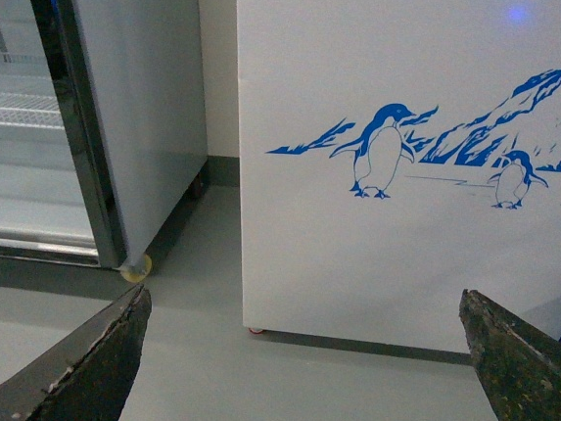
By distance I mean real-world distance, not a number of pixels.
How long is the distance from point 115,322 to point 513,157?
1.548ft

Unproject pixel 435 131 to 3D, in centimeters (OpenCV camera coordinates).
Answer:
(16.9, -8.6, 43.2)

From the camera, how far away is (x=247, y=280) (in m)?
0.588

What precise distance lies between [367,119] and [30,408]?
0.422 metres

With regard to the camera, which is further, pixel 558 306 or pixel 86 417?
pixel 558 306

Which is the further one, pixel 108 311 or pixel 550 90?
pixel 550 90

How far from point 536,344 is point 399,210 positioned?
0.428 metres

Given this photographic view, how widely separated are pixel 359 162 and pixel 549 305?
0.346m

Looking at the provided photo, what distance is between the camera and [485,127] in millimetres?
427

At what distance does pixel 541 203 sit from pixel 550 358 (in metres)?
0.465

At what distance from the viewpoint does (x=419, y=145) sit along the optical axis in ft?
1.461

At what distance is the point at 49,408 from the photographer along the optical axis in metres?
0.060

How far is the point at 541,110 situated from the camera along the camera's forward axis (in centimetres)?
40.7

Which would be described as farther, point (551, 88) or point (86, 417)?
point (551, 88)

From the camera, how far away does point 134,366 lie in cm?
9.0

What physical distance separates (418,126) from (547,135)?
0.438 ft

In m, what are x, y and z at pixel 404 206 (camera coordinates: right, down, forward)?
(0.154, -0.005, 0.488)

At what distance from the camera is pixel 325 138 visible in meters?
0.455

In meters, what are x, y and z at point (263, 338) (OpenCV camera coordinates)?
(-0.032, 0.242, 0.735)

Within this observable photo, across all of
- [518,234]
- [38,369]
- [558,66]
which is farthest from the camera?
[518,234]

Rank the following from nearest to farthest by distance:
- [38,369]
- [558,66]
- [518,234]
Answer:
1. [38,369]
2. [558,66]
3. [518,234]

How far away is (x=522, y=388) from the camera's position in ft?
0.258

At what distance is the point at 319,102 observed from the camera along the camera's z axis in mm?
431
